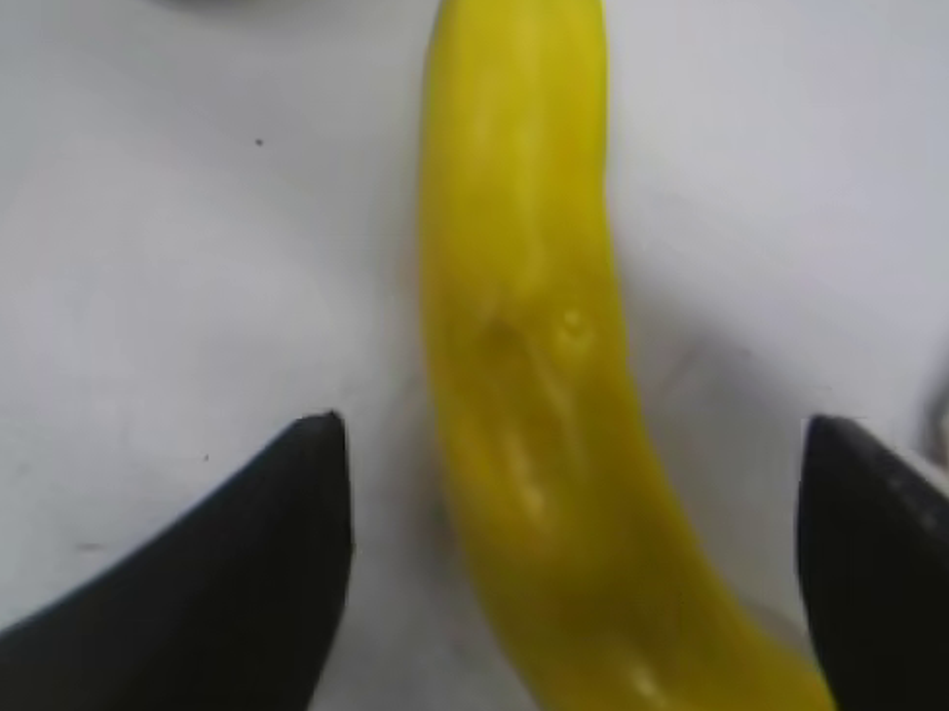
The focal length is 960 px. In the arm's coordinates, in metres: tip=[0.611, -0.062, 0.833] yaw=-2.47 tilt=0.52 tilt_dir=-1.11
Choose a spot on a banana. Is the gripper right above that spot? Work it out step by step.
Banana: pixel (515, 302)
Spot straight below the gripper: (555, 490)
Gap right in the image ≈ -0.006 m
Gap up in the image ≈ 0.028 m
Image right, in the arm's axes = (cos(yaw), sin(yaw)) = (cos(-2.47), sin(-2.47)) = (-0.783, -0.622)
Image up, in the arm's axes = (-sin(yaw), cos(yaw)) = (0.622, -0.783)
Move = gap right × image right + gap up × image up = -0.006 × (-0.783, -0.622) + 0.028 × (0.622, -0.783) = (0.022, -0.018) m
Target = tip + move = (0.611, -0.062) + (0.022, -0.018) = (0.633, -0.080) m
Distance to move = √(0.022² + (-0.018)²) = 0.028 m
Lined up (within 0.02 m)? 0.028 ≥ 0.02, so no
